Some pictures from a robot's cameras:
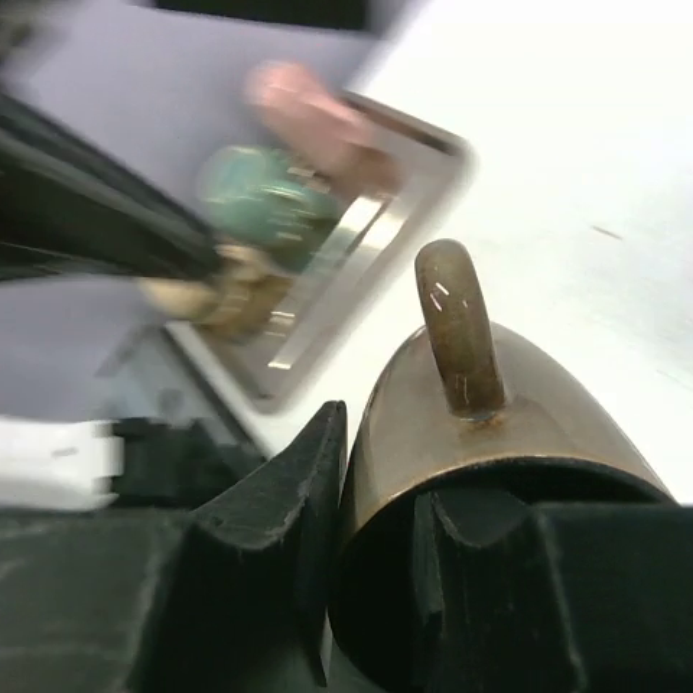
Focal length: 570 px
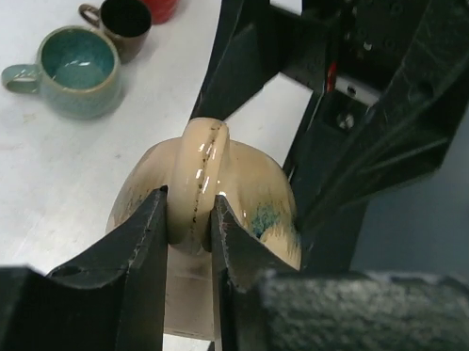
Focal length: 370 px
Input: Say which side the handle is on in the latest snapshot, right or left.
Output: left
